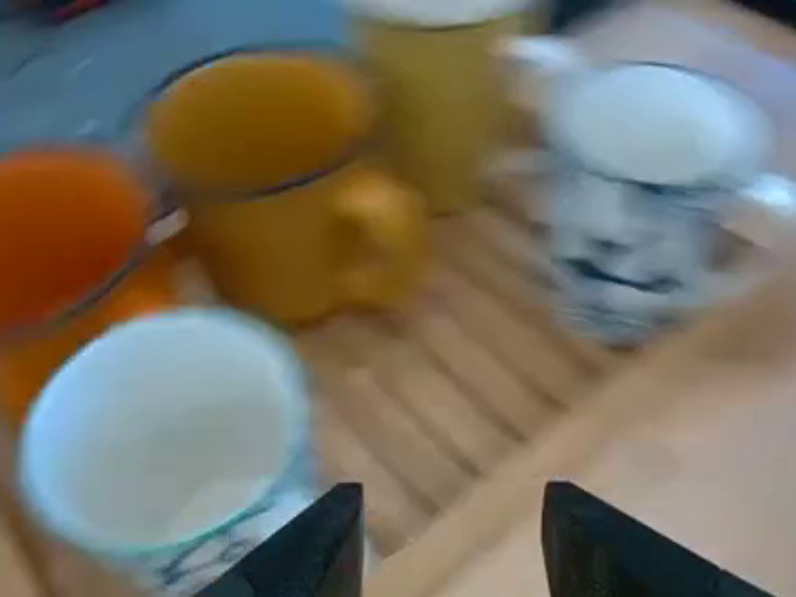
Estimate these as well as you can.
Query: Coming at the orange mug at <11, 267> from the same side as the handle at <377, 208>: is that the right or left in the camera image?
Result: right
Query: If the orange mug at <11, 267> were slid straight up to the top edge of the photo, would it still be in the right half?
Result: no
